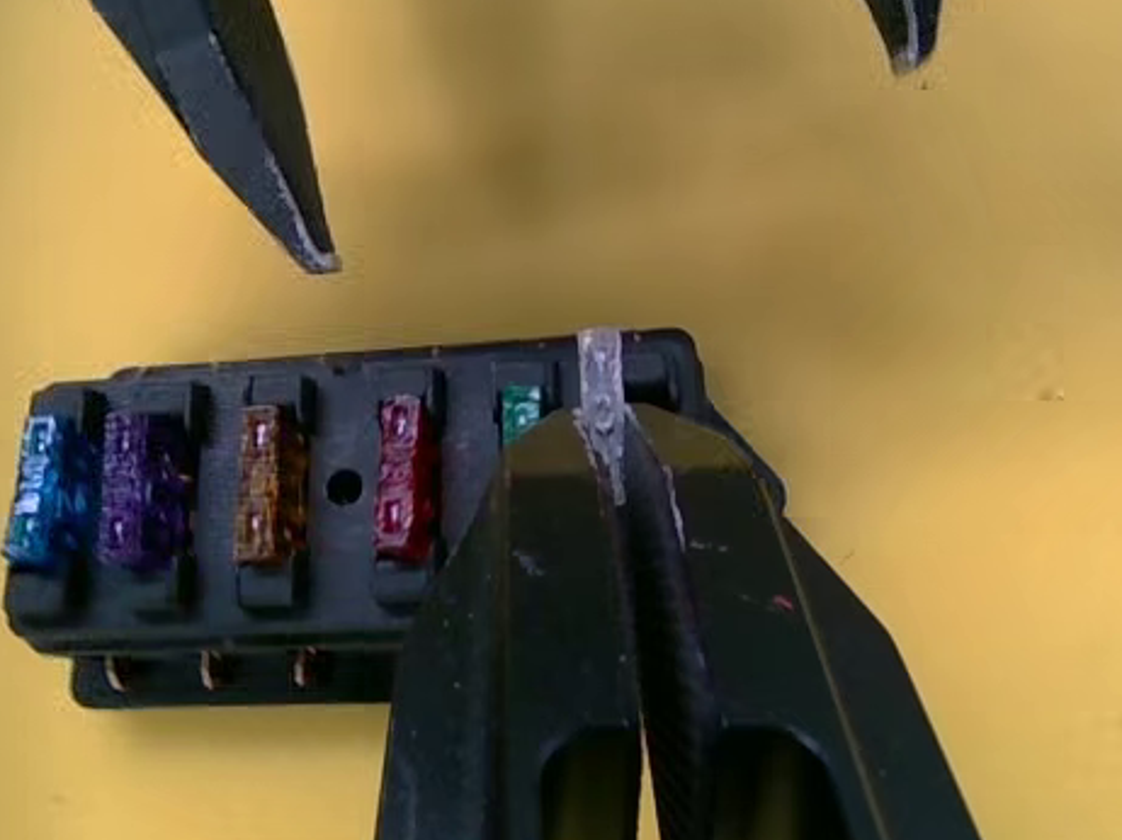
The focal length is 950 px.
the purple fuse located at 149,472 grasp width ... 0.01 meters
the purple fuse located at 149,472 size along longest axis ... 0.02 meters
